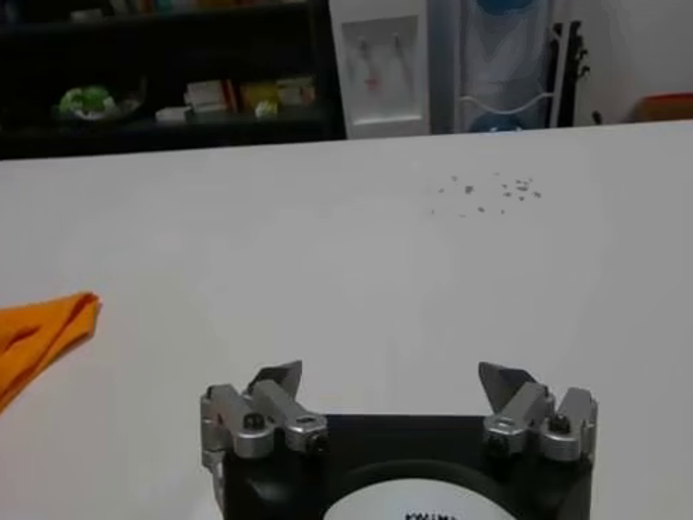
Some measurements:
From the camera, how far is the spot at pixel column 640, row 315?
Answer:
Approximately 31.9 cm.
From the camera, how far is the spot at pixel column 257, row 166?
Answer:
Approximately 61.3 cm.
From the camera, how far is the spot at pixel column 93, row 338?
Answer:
Approximately 38.4 cm.
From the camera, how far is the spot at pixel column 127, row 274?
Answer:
Approximately 45.2 cm.
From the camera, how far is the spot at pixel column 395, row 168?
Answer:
Approximately 55.3 cm.
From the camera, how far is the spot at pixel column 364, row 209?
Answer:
Approximately 48.7 cm.
